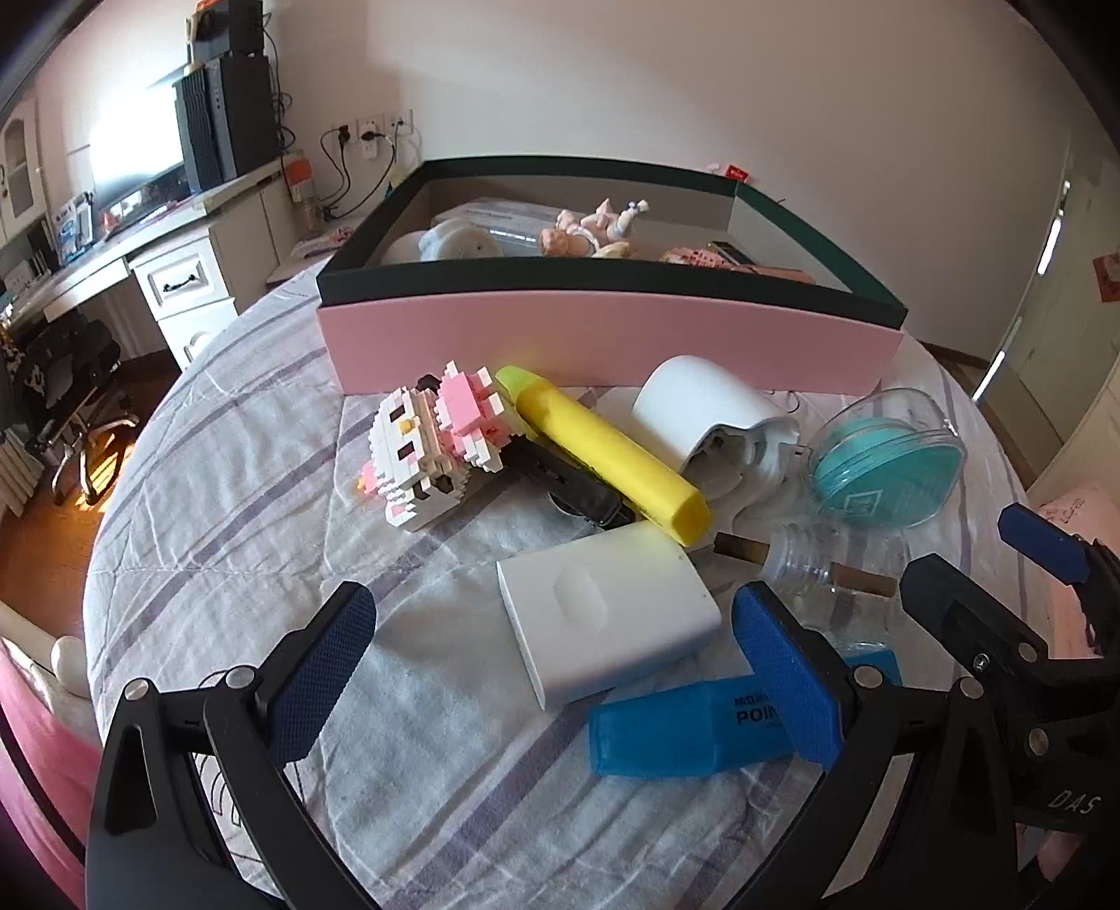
Prompt: With the white block at pixel (610, 624) as the reference, is the brick toy down or up on screen?
Response: up

Prompt: Depth check: is the yellow marker at pixel (603, 456) closer to or farther from the camera than the pink box at pixel (603, 344) is? Answer closer or farther.
Response: closer

Prompt: The brick toy is the target. Which way does the white block at pixel (610, 624) have to move in the image to reach it, right or left?
Response: left

